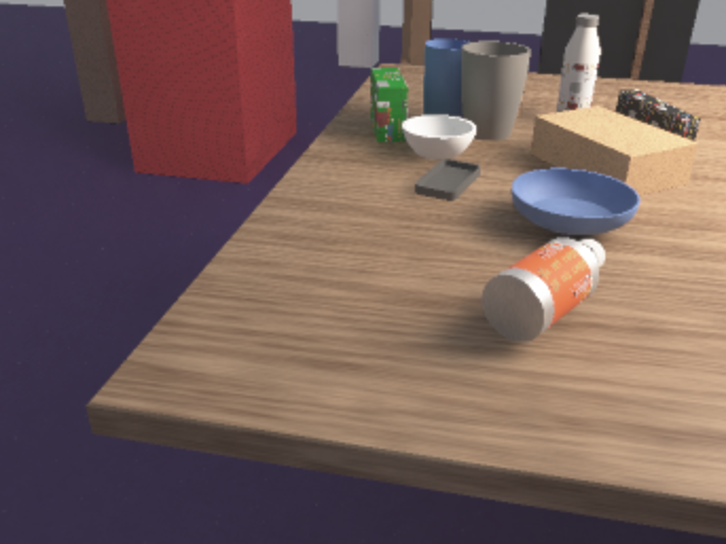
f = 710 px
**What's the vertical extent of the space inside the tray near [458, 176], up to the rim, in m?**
Approximately 0.009 metres.

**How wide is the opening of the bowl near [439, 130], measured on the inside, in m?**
Approximately 0.090 metres.

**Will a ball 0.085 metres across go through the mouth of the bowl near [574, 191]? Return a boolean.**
True

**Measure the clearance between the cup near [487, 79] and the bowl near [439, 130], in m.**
Approximately 0.027 metres.

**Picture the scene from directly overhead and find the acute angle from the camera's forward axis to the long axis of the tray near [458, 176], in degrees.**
Approximately 27°.

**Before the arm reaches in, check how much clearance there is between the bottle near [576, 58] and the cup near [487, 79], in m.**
Approximately 0.083 metres.

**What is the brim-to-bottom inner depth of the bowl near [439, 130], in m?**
Approximately 0.034 metres.

